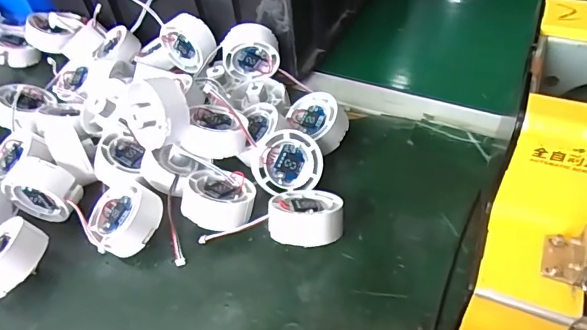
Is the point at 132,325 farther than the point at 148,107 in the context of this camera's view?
No

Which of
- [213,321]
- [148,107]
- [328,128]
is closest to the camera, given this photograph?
[213,321]

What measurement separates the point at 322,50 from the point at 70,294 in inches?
13.51

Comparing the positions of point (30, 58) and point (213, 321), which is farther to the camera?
point (30, 58)

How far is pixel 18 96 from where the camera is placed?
451mm

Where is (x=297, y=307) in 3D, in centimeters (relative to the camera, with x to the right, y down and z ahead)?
(0.3, 9.6, 31.2)

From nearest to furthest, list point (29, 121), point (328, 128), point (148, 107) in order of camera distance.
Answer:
1. point (148, 107)
2. point (328, 128)
3. point (29, 121)

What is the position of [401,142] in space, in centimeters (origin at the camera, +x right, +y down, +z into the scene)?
(9.7, -2.0, 41.6)

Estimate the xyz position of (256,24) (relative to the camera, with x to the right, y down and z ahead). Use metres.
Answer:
(-0.035, -0.134, 0.442)

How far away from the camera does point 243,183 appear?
1.221 feet

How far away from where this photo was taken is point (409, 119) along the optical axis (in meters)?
0.43

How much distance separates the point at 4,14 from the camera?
597mm

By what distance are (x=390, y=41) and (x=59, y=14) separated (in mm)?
531

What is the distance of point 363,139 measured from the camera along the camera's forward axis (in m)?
0.43

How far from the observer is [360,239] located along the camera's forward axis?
34.3cm

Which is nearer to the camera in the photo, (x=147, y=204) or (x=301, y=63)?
(x=147, y=204)

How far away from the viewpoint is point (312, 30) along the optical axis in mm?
497

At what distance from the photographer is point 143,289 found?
0.34m

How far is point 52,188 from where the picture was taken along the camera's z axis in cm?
35.8

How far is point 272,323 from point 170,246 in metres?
0.10

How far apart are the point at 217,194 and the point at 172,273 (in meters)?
0.07

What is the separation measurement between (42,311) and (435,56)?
753mm

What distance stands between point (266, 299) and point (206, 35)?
0.879ft
